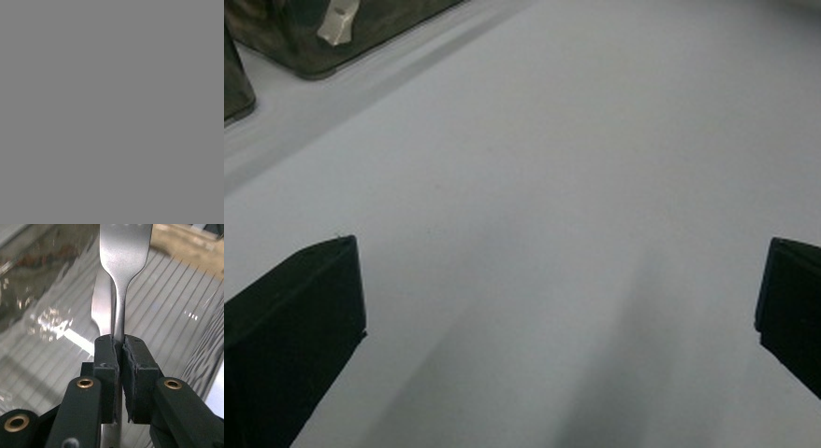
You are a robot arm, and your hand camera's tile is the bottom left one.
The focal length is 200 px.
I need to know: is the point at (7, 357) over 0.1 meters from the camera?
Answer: yes
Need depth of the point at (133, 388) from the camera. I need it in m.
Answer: approximately 0.076 meters
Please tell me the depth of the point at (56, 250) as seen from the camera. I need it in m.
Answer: approximately 0.197 meters
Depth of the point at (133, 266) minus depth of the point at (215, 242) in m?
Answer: approximately -0.126 meters
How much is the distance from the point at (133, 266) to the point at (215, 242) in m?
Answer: approximately 0.175 meters
